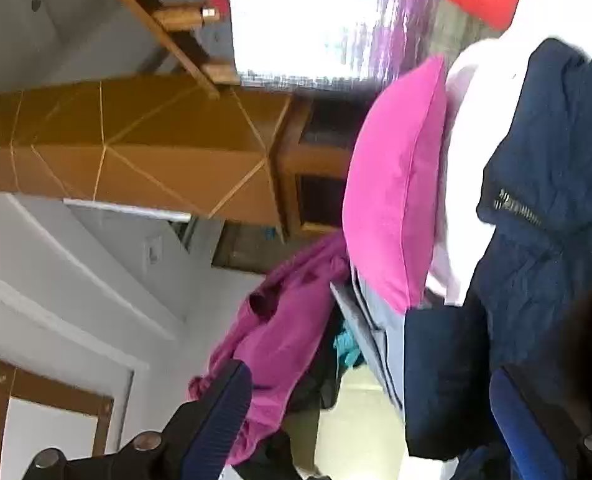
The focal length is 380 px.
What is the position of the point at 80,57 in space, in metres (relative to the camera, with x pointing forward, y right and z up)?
(2.253, -1.630, 1.316)

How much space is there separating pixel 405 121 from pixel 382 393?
0.620 metres

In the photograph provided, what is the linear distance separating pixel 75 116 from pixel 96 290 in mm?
2048

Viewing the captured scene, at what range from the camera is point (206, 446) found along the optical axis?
0.273 feet

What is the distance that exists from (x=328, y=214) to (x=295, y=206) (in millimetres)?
105

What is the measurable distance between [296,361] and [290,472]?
0.300 m

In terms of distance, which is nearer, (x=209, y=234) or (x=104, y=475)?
(x=104, y=475)

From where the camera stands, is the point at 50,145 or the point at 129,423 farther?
the point at 129,423

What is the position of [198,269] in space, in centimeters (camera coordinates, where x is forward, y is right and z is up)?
(475.7, -124.9, -35.6)

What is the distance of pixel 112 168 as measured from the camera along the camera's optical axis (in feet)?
3.962

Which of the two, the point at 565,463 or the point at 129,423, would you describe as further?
the point at 129,423

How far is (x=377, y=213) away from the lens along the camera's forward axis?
566 mm

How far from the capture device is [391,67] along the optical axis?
881mm

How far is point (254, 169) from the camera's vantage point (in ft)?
3.486

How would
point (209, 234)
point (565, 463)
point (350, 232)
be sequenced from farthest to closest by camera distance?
point (209, 234) > point (350, 232) > point (565, 463)

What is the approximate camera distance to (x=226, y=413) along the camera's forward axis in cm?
9.6

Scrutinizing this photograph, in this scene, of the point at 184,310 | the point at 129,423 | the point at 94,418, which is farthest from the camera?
the point at 184,310

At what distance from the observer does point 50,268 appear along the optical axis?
2.322 m

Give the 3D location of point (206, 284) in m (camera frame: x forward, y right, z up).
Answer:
(4.596, -1.101, -0.532)

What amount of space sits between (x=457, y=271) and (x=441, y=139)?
0.747ft

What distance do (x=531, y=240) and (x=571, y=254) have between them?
0.040 metres

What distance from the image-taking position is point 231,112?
110.3 cm

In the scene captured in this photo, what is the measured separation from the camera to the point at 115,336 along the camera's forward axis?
10.310 ft
